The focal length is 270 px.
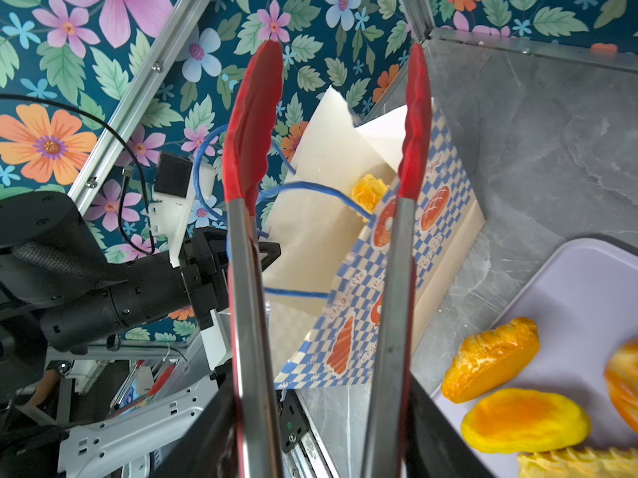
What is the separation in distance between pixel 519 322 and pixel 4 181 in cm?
74.6

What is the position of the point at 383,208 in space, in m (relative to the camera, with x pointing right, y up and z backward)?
(0.057, 0.025, -0.233)

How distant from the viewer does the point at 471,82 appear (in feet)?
1.628

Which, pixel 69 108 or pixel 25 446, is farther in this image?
pixel 25 446

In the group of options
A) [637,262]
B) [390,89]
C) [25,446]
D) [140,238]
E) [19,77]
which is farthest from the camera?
[390,89]

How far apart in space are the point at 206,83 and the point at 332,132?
1.035 ft

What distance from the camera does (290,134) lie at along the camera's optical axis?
2.027 feet

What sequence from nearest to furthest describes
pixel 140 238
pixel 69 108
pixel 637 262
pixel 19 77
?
pixel 69 108
pixel 637 262
pixel 19 77
pixel 140 238

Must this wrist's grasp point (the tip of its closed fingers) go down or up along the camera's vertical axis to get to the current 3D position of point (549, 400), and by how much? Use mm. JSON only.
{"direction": "down", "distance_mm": 120}

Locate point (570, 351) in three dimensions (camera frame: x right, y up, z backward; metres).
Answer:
(0.302, -0.127, -0.326)

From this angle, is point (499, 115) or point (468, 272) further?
point (499, 115)

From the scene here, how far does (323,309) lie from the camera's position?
0.232m

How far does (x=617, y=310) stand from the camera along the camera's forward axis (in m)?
0.310

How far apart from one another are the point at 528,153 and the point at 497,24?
10.36 inches

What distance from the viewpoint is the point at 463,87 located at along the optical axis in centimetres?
50.3

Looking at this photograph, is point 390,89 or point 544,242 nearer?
point 544,242

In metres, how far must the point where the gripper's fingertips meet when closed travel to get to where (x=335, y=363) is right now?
0.205

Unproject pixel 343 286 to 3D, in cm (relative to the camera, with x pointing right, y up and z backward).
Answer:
(2.3, -4.0, -24.5)

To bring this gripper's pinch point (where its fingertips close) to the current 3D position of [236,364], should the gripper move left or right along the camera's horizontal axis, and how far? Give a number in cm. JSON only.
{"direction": "left", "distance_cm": 2.0}

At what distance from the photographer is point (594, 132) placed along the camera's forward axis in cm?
36.9

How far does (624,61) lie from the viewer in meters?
0.377

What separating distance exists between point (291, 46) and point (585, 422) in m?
0.671

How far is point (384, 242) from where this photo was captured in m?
0.259

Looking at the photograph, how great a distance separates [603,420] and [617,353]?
2.80 inches

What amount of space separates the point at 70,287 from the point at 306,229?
0.725 feet

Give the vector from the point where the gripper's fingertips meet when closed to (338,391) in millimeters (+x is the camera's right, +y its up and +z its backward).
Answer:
(36, -206, -390)

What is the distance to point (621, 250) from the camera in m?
0.313
